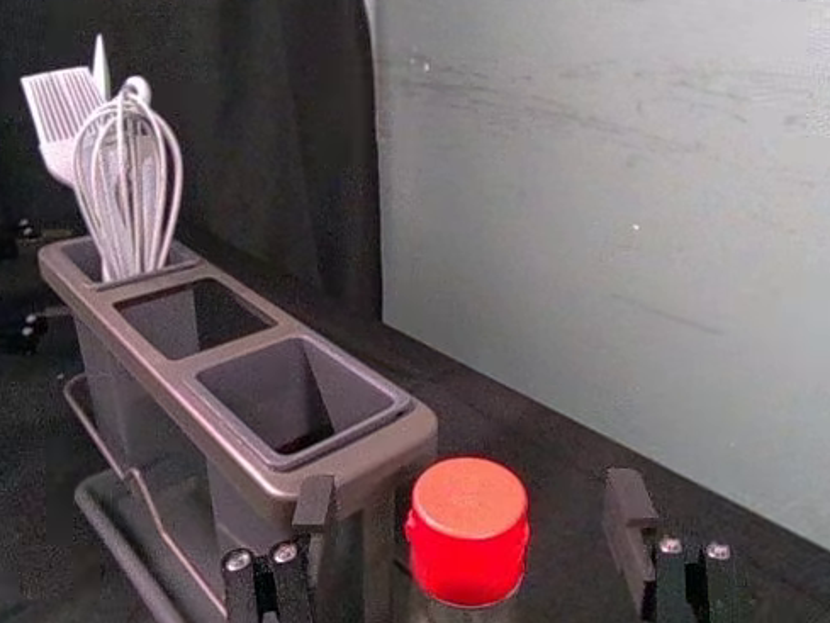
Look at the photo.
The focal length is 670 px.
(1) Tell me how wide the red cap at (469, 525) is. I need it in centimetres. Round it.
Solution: Somewhere near 3 centimetres.
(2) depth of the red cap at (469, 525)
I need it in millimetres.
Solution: It's roughly 159 millimetres from the lens.
